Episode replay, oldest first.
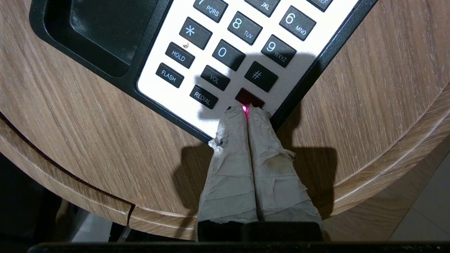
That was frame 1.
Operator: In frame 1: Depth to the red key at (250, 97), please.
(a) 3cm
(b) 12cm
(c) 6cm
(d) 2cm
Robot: b
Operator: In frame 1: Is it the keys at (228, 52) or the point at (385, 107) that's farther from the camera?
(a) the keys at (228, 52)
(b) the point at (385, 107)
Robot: b
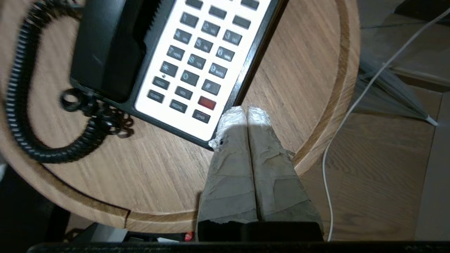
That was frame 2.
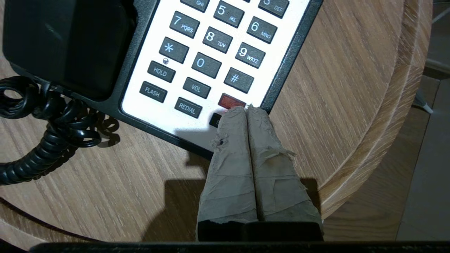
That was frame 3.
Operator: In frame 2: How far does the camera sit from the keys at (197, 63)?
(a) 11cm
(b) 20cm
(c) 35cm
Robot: b
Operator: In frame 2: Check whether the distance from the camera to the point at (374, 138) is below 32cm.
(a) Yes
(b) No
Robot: b
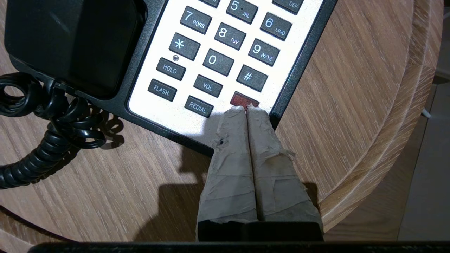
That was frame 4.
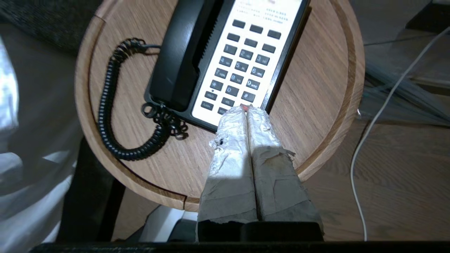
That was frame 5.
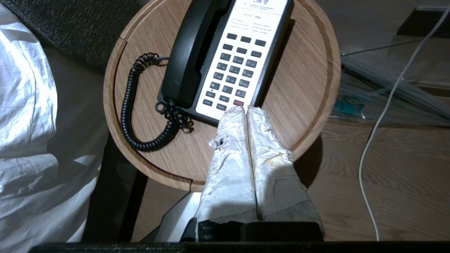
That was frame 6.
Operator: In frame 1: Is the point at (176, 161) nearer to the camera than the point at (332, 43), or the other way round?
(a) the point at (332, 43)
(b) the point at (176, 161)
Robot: a
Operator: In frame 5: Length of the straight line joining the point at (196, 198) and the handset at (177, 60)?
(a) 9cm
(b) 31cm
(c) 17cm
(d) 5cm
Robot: c
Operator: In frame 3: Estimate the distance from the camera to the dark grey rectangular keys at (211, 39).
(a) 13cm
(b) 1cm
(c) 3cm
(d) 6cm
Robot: a
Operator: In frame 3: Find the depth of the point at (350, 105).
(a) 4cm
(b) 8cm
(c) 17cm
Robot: c
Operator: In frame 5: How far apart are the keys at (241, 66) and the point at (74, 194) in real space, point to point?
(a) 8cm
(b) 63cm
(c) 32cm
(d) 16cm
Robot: b
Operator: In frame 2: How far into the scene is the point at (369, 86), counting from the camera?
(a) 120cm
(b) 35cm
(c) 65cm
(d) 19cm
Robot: c
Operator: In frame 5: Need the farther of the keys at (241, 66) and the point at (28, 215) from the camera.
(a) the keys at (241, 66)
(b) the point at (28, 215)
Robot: b
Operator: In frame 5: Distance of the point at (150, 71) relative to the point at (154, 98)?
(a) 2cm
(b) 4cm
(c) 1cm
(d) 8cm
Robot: d
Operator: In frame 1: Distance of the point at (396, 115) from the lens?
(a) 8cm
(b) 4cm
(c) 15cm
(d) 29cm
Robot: c
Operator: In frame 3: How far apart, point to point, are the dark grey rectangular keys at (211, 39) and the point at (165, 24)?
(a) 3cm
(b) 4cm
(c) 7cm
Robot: a
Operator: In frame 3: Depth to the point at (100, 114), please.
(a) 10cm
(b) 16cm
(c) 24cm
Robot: b
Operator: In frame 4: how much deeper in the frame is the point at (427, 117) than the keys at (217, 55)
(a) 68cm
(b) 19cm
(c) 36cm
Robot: a
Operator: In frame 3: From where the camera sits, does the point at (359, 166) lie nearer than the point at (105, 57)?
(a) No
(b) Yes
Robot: a
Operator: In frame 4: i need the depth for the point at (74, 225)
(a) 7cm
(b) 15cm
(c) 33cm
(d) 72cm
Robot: b
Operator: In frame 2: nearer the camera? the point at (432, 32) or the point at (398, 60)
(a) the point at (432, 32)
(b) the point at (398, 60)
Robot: a
